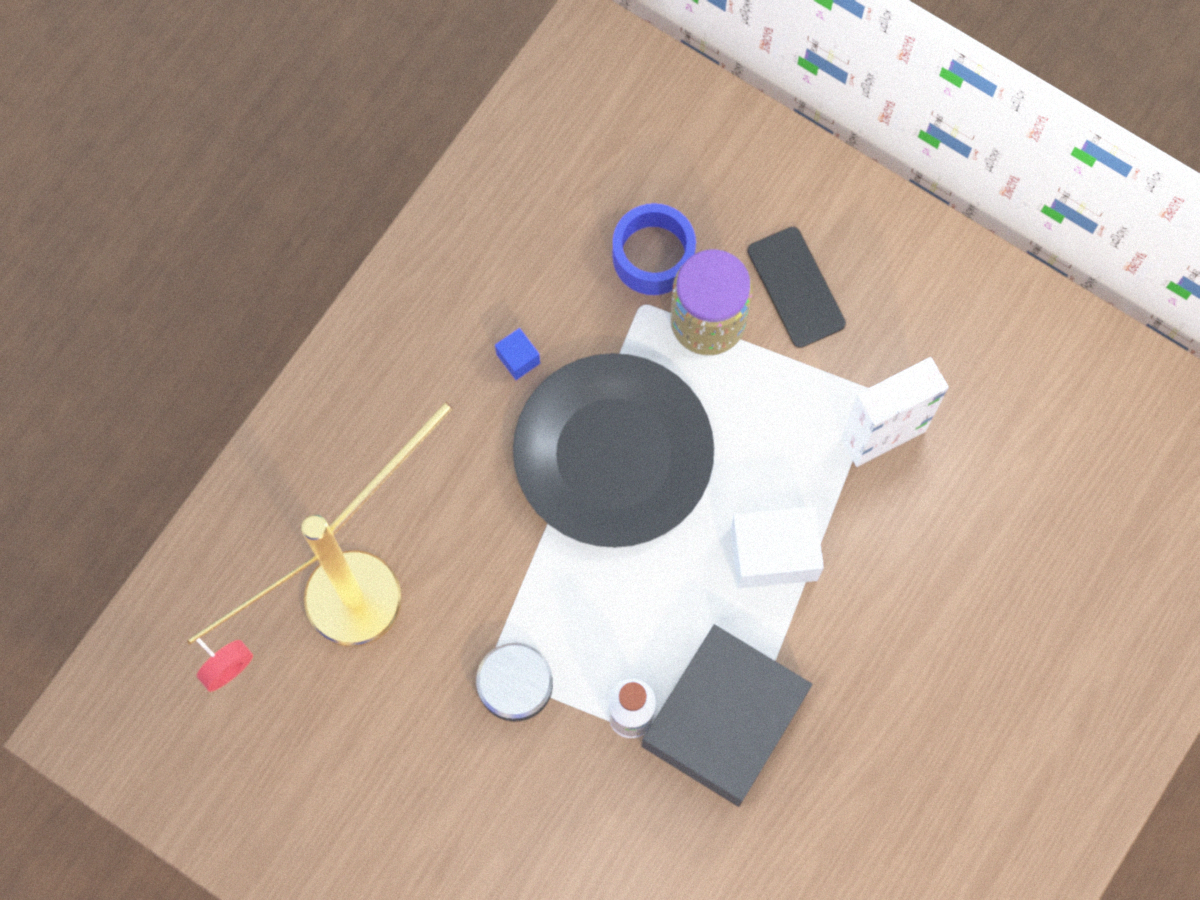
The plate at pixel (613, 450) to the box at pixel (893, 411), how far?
Roughly 0.3 m.
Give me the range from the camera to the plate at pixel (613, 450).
Roughly 2.5 m.
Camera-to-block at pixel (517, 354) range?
Roughly 2.5 m.
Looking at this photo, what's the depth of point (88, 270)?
Roughly 3.3 m.
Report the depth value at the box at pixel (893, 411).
Roughly 2.4 m.
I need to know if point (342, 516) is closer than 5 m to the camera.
Yep.
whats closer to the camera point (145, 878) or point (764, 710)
Point (764, 710).
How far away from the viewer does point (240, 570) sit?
Roughly 2.5 m.
